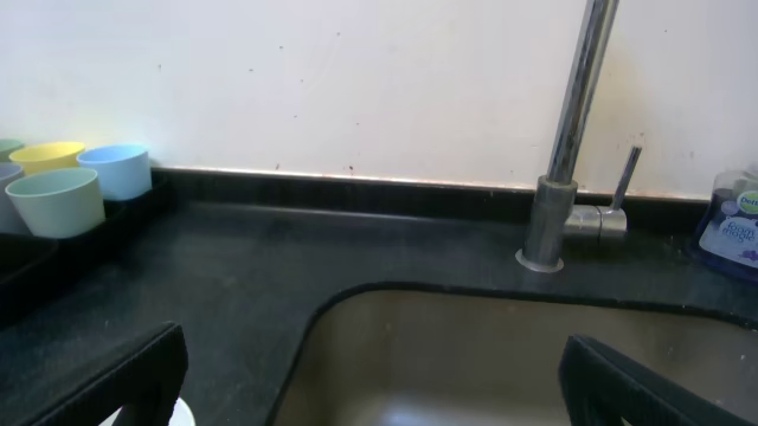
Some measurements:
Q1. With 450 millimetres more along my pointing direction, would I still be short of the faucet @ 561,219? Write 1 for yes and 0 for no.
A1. 0

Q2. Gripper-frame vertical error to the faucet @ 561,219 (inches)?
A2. Down by 4.4 inches

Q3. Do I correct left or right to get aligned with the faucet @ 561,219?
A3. Right

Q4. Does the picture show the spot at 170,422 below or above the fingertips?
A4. Below

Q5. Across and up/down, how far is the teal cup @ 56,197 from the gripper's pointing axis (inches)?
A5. Left by 12.1 inches; down by 3.2 inches

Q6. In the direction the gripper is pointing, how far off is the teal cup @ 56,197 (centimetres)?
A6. Approximately 25.0 centimetres

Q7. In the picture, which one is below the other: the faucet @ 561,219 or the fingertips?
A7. The fingertips

